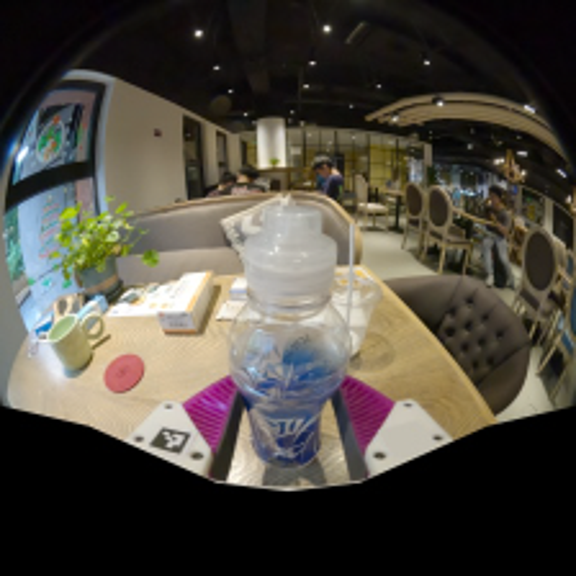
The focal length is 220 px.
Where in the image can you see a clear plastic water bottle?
(284, 348)

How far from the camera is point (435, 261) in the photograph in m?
2.658

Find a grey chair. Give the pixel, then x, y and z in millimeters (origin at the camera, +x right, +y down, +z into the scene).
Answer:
(469, 330), at (614, 149, 567)

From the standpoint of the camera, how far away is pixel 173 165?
251.8 cm

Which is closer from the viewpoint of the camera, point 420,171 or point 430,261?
point 430,261

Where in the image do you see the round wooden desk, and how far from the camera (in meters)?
(142, 399), 0.244 meters

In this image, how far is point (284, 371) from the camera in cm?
8.6

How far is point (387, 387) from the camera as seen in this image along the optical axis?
0.271 meters

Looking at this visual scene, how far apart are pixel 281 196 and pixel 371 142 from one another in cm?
566.9

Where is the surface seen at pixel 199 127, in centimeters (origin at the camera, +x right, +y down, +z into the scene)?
(-173.1, -306.2, 322.0)

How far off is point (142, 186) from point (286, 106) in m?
4.160

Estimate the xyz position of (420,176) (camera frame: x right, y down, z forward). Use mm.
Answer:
(3810, -3217, 5108)

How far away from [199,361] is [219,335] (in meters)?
0.069

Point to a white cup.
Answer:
(75,333)

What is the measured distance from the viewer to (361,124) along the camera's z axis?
4657 mm

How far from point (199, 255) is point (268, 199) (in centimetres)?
57.0

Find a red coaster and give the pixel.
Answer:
(122, 374)

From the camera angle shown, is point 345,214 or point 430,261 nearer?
point 345,214

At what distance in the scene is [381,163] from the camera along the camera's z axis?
5.362 metres

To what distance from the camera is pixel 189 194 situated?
342.5 centimetres

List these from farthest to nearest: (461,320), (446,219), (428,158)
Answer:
(428,158) > (446,219) > (461,320)

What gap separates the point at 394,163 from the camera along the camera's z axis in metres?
5.330

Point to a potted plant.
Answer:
[99,245]
